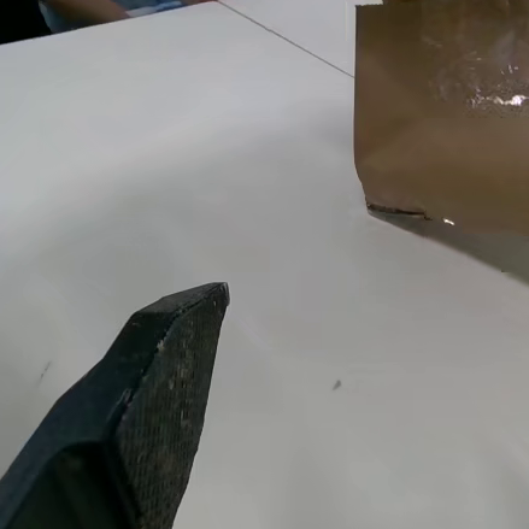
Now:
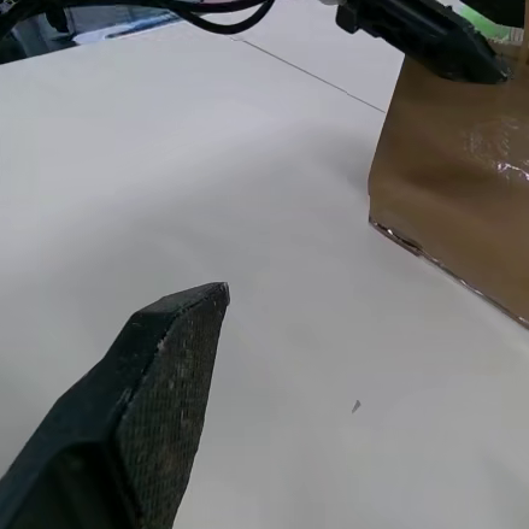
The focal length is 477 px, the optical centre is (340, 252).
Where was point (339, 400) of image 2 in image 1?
[317, 377]
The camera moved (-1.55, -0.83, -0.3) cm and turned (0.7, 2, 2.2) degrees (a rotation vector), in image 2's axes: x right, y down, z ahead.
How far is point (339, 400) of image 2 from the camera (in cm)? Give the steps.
In image 1: (317, 377)
Lens distortion: small
With the camera's turn undone = (317, 377) rotated by (-0.7, -2, -2.2) degrees = (305, 385)
Disparity in x = 305 - 339 = -34 px
Pixels from centre = 305 - 340 = -35 px
Depth = (focal length × move right - pixels from centre × move ahead) / disparity = (477 × (-1.55) - (-35) × (-0.3)) / (-34) = (-739.35 - 10.5) / (-34) = -749.85 / (-34) = 22.1 cm
